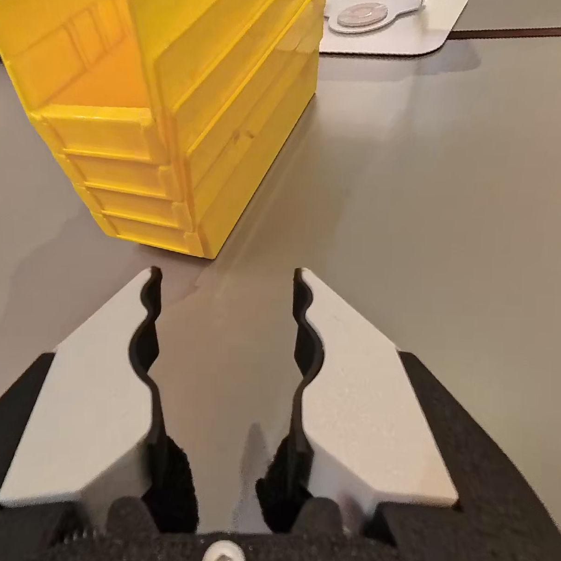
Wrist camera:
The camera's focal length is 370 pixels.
Query: Depth-wise, pixel (22, 484) or pixel (524, 234): which comes first? Answer in a sentence.
Result: Pixel (22, 484) is closer.
Query: What distance is pixel (540, 152) from the camera at, in cm? Answer in a sentence.
Result: That's 34.7 cm.
Query: Pixel (232, 264): more than 60 cm from the lens or not? Write 1 for yes and 0 for no.
Result: 0
Query: Along the viewing direction, how far away is pixel (559, 114), in cm? Tell me briefly.
Result: About 37.5 cm.
Query: Where along the depth axis is pixel (511, 381), counting from the camera, in cm? Tell me briefly.
Result: Somewhere near 22.7 cm.
Query: depth of pixel (48, 331)
I need it in cm. Answer in a sentence.
Result: The camera is 27.2 cm from pixel (48, 331).
Query: In the actual world, pixel (48, 331) is how far from pixel (540, 152), in cm? Tell me briefly.
Result: Roughly 42.4 cm in a straight line.
Query: Pixel (232, 264) and pixel (22, 484): distance, in cm? Tell me briefly.
Result: About 24.9 cm, straight-line.
